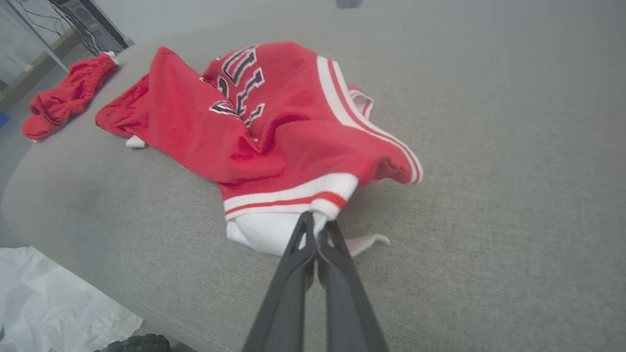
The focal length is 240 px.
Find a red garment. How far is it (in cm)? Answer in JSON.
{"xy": [272, 133], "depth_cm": 17.1}
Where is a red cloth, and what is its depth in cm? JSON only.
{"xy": [59, 103], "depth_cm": 42.0}
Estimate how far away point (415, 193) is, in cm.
18.6
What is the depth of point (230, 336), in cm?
17.4
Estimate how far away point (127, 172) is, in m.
0.29
